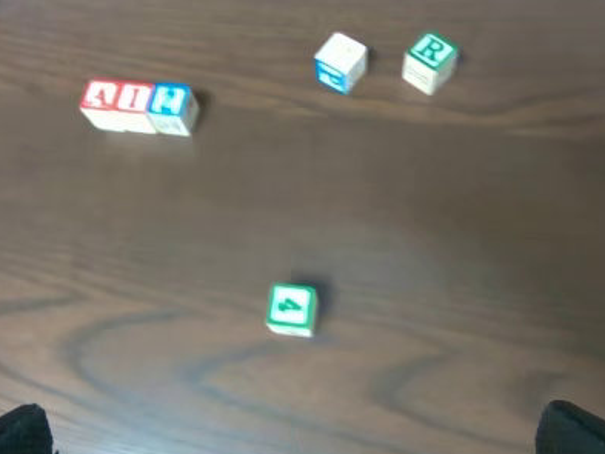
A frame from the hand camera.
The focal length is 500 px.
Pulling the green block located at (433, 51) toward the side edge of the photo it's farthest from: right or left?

left

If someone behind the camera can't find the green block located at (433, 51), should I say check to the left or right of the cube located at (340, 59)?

right

